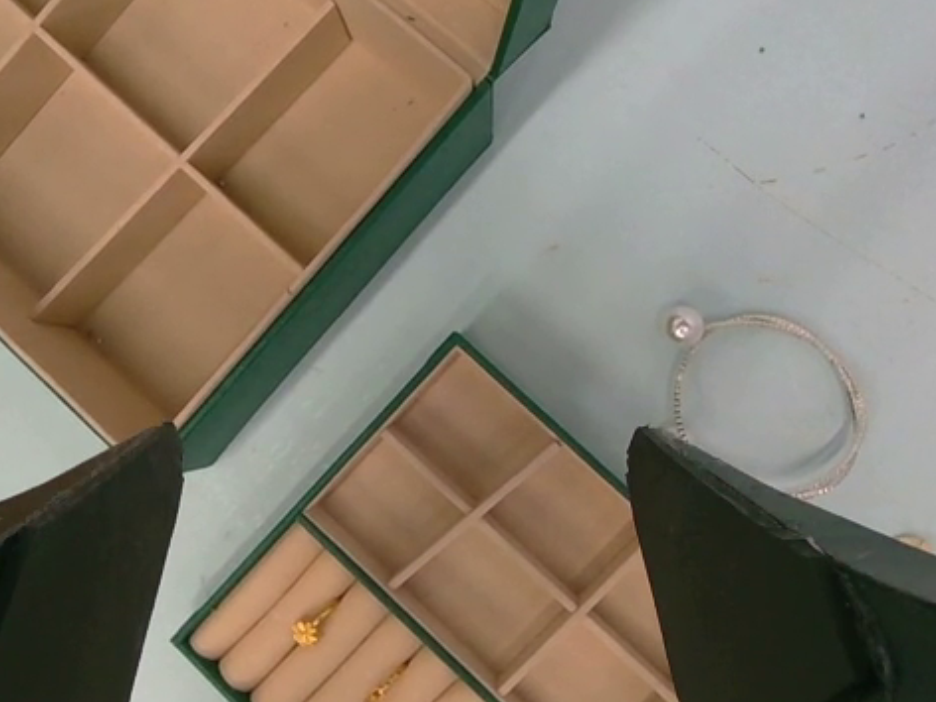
Toward the green box at 455,353, the jewelry box at 437,637 must move in the image in this vertical direction: up.
To line up with the green box at 455,353, the gripper should sidestep right.
Side of the jewelry box at 437,637 the gripper is on (as seen in the image): left
